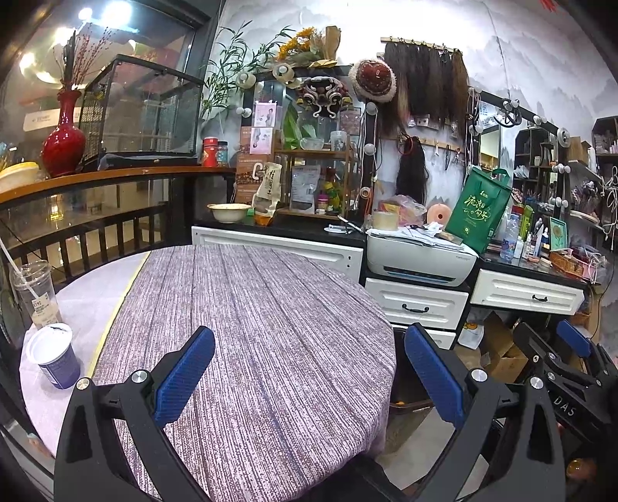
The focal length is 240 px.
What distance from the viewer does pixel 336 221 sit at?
1.03m

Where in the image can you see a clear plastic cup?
(35, 294)

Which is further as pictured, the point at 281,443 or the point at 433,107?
the point at 433,107

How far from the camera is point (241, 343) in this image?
32.9cm

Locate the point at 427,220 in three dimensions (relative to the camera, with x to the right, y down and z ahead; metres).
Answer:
(0.577, -0.188, 1.050)

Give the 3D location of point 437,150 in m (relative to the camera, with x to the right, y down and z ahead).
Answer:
(0.655, -0.555, 0.996)

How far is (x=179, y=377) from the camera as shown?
0.07m

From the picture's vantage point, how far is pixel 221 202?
1413mm

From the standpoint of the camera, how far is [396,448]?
0.53 metres

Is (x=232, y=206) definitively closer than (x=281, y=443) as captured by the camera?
No

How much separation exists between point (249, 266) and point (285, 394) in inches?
16.63

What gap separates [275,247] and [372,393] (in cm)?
74.1

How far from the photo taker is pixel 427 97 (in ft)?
2.85

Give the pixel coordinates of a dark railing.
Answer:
[97, 239]

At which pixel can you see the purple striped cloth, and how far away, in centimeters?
[251,328], 36.8 centimeters

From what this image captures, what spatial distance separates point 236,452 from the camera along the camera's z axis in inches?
6.45

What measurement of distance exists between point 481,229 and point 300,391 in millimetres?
898

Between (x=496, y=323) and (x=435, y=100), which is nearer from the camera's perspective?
(x=435, y=100)

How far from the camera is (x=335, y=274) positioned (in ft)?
2.01

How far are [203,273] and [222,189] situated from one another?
0.99 m

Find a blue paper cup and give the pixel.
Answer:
(54,361)
